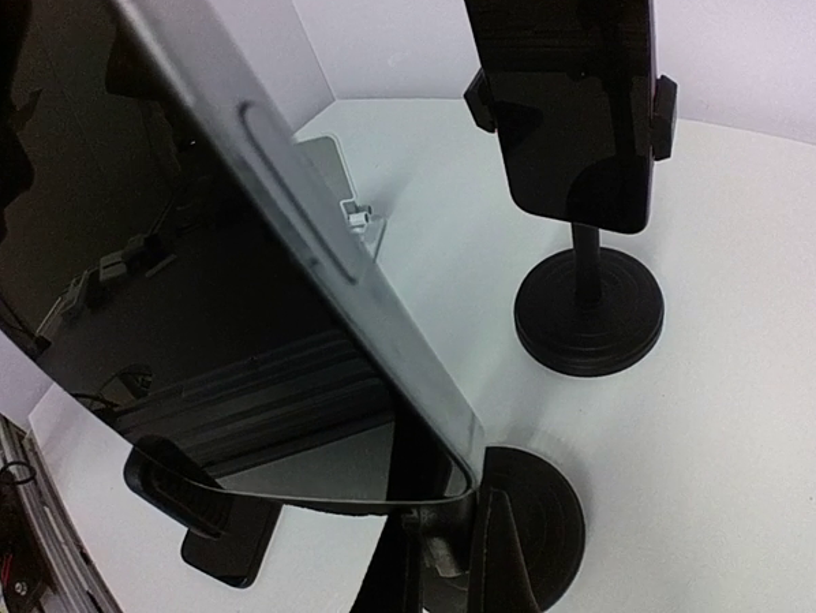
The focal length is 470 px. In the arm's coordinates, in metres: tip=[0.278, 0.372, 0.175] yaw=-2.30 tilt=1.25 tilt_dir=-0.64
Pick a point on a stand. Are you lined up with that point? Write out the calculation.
Stand: at (588, 305)
Where the gripper would land if lowered vertically: (517, 599)
Error right in the picture ≈ 0.077 m
Error up in the picture ≈ 0.185 m
Picture right, in the arm's axes = (cos(yaw), sin(yaw)) = (cos(-2.30), sin(-2.30)) = (-0.666, -0.746)
Picture up, in the arm's axes = (-sin(yaw), cos(yaw)) = (0.746, -0.666)
Move = error right × picture right + error up × picture up = 0.077 × (-0.666, -0.746) + 0.185 × (0.746, -0.666) = (0.087, -0.181) m
Target = tip + move = (0.278, 0.372) + (0.087, -0.181) = (0.365, 0.191) m
Length of the move = √(0.087² + (-0.181)²) = 0.201 m
Lined up (within 0.02 m)? 0.201 ≥ 0.02, so no
